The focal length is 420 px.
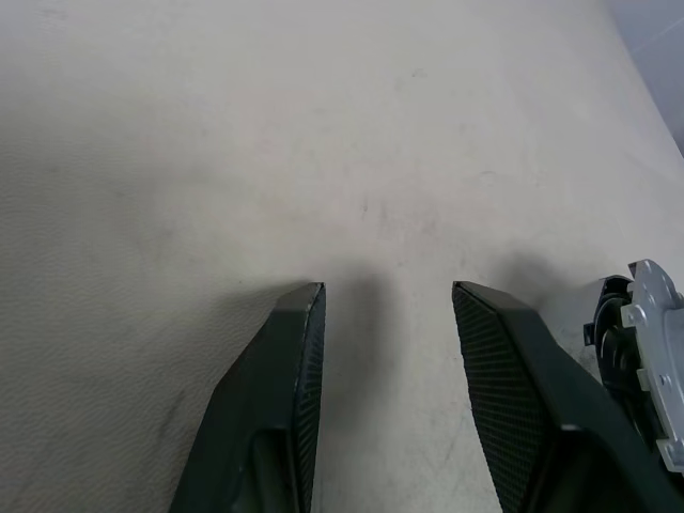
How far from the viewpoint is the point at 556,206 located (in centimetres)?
20.0

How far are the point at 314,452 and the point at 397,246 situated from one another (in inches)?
2.70

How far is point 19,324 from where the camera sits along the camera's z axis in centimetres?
7.2

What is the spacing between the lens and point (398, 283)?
12.4 centimetres

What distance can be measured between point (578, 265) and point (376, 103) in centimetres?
11.8

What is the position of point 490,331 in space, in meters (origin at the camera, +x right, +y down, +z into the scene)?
(0.028, 0.014, 0.079)

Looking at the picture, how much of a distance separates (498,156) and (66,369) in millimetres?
177

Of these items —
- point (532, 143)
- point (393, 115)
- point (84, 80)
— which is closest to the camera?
point (84, 80)

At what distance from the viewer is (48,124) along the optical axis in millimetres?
88

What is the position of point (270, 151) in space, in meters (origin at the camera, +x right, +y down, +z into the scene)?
(-0.020, -0.030, 0.117)

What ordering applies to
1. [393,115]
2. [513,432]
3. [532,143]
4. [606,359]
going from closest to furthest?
[513,432] < [606,359] < [393,115] < [532,143]

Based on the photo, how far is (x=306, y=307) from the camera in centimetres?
8.3

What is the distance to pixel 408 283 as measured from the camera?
0.415 ft

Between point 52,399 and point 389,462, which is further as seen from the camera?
point 389,462

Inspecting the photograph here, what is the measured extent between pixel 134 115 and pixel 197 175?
0.066ft

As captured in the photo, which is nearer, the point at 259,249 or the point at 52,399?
the point at 52,399

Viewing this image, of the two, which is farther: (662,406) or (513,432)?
(662,406)

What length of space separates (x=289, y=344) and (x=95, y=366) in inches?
1.42

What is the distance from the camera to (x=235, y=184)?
0.350 ft

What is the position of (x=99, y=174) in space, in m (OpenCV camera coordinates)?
(-0.052, -0.018, 0.090)

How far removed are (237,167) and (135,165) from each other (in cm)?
2.5

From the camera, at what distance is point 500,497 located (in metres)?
0.074

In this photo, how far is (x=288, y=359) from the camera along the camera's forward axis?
0.068 meters
